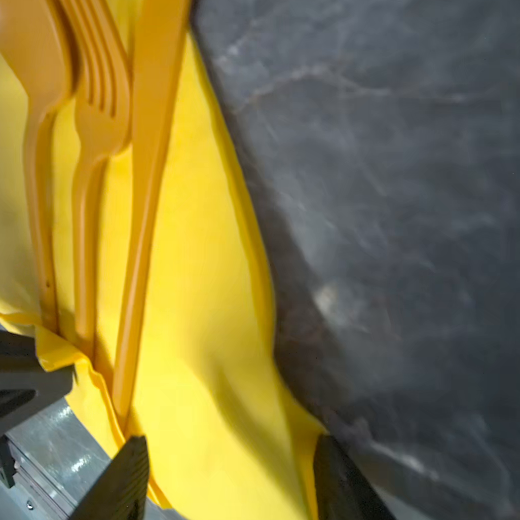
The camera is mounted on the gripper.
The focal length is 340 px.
(1) Do you know how far the fingertips are from the yellow paper @ <200, 310>?
Solution: 4 cm.
(2) Do you know how far the fingertips are from the orange spoon @ <22, 32>?
(A) 13 cm
(B) 43 cm
(C) 7 cm
(D) 23 cm
Solution: (A) 13 cm
(3) Do you know how far the fingertips are from the utensils @ <149, 179>?
(A) 16 cm
(B) 3 cm
(C) 7 cm
(D) 2 cm
Solution: (C) 7 cm
(4) Do you know how far the fingertips are from the knife @ <159, 73>?
(A) 9 cm
(B) 19 cm
(C) 2 cm
(D) 5 cm
Solution: (A) 9 cm
(5) Do you know how far the fingertips are from the fork @ <101, 100>?
(A) 5 cm
(B) 20 cm
(C) 2 cm
(D) 10 cm
Solution: (D) 10 cm
